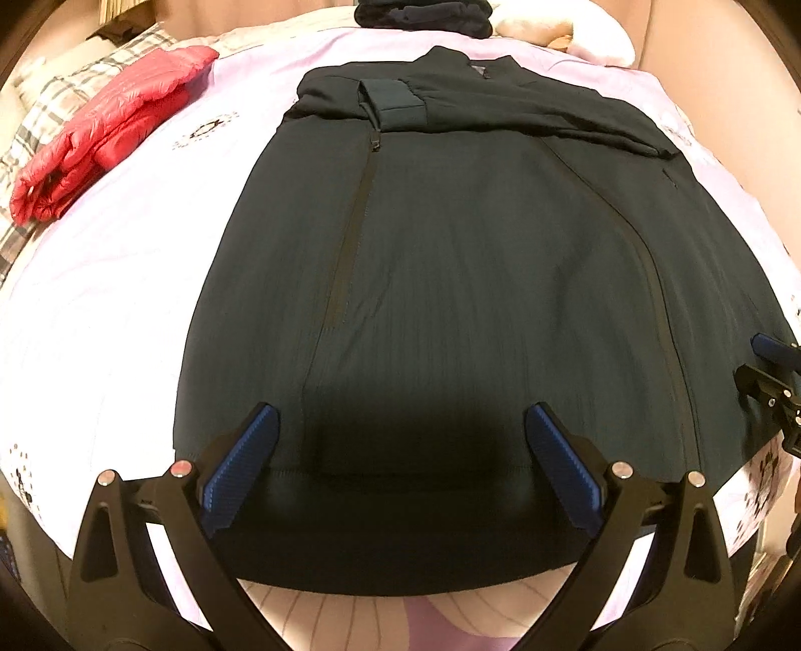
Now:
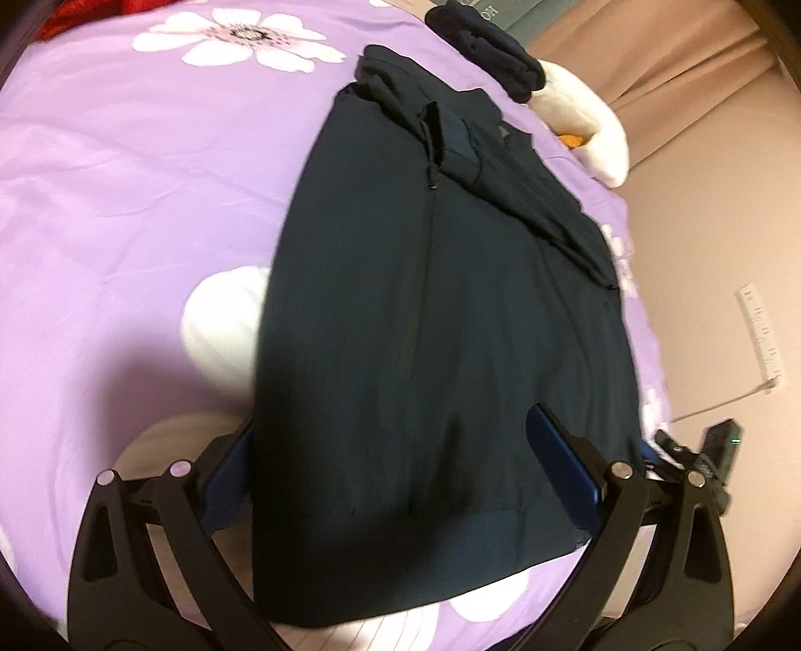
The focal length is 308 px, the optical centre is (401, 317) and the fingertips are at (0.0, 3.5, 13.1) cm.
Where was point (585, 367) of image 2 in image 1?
[633, 243]
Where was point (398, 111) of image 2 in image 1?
[331, 109]
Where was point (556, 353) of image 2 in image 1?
[580, 245]
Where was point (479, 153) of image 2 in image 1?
[423, 96]
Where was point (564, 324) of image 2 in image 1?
[590, 205]
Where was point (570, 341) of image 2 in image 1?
[603, 224]
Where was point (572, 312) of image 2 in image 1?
[605, 193]
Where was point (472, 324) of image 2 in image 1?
[423, 250]
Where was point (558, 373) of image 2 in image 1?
[586, 263]
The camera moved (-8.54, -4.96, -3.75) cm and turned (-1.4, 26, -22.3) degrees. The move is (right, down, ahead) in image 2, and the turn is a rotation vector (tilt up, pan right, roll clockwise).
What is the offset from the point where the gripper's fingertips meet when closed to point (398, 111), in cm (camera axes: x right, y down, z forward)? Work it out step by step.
Match in image 1: (331, 109)
Lens distortion: large, but it has little effect on this depth
With the camera's turn undone = (331, 109) rotated by (1.4, -26, 22.3) degrees = (270, 19)
Shift in x = 270 − 398 = -128 px
Pixels from centre = 270 − 401 = -131 px
Depth = (focal length × move right − pixels from centre × move ahead) ÷ shift = (308 × (-8.54) − (-131) × (-3.75)) ÷ (-128) = (-2630.32 − 491.25) ÷ (-128) = -3121.57 ÷ (-128) = 24.4 cm
Right of the camera ≈ -0.3 cm
Down from the camera ≈ -19.5 cm
From the fingertips = (right, down, depth) − fingertips = (-0.3, -19.5, 24.4) − (0.0, 3.5, 13.1) = (-0.3, -23.0, 11.3) cm
Between the fingers? no
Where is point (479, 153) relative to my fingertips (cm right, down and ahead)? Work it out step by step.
Match in image 1: (423, 96)
Lens distortion: too large to triangulate
Depth ≈ 27.8 cm
Right of the camera ≈ 8.0 cm
Down from the camera ≈ -16.8 cm
From the fingertips = (right, down, depth) − fingertips = (8.0, -16.8, 27.8) − (0.0, 3.5, 13.1) = (8.0, -20.3, 14.7) cm
Between the fingers? no
